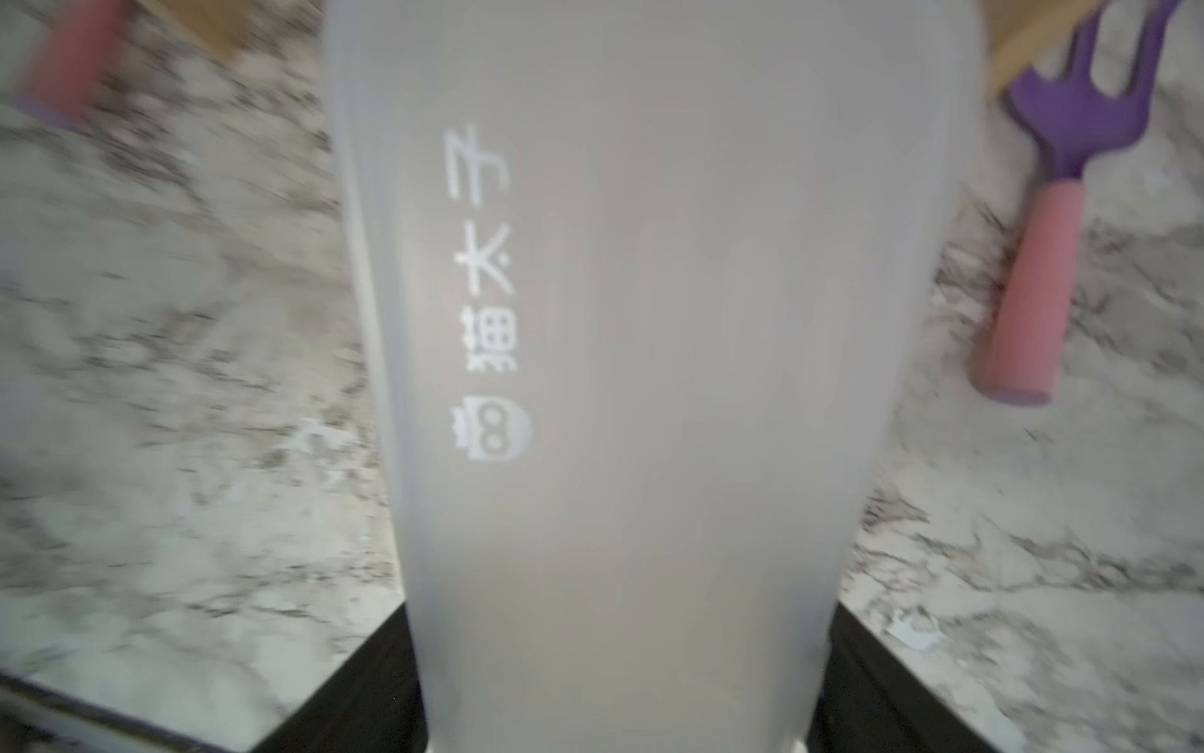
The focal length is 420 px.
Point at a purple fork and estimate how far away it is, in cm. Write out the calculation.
Position in the image: (1085, 123)
Edge pixels: (997, 400), (1096, 40)
Span in pixels = sqrt((1096 - 997)^2 + (400 - 40)^2) = 373 px
True span: about 18.8 cm
Depth = focal length * true span / span in pixels = 420 * 18.8 / 373 = 21.2 cm
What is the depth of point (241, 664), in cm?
24.2
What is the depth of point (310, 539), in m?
0.242
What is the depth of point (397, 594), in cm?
23.6
